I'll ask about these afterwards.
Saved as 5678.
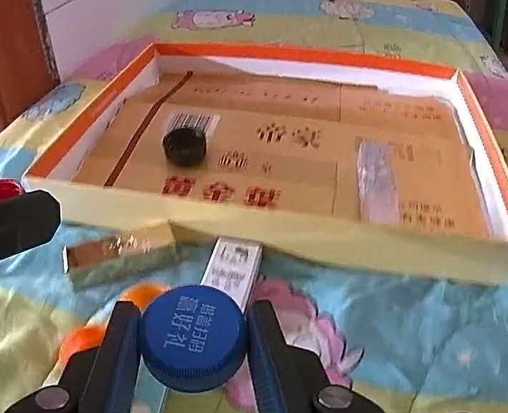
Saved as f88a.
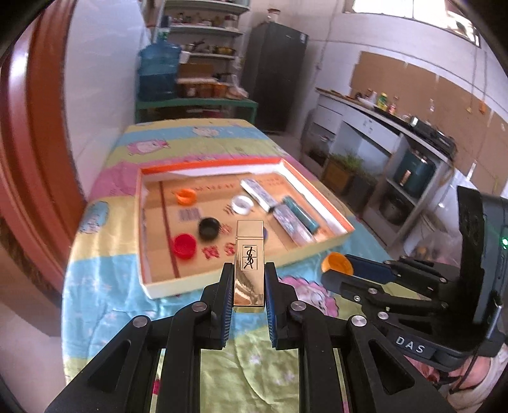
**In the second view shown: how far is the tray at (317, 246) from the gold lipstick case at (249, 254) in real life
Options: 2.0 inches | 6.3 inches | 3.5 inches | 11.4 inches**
6.3 inches

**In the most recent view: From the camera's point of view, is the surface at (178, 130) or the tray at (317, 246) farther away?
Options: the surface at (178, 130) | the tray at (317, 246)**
the surface at (178, 130)

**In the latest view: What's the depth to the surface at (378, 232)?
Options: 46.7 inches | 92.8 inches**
46.7 inches

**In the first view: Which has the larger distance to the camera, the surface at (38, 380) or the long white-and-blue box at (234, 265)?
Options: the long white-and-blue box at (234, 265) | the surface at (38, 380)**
the long white-and-blue box at (234, 265)

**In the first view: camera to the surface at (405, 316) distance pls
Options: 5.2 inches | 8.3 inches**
8.3 inches

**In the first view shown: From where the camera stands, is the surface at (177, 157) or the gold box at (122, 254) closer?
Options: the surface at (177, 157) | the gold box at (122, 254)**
the gold box at (122, 254)

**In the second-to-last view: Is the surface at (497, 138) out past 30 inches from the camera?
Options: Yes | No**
No

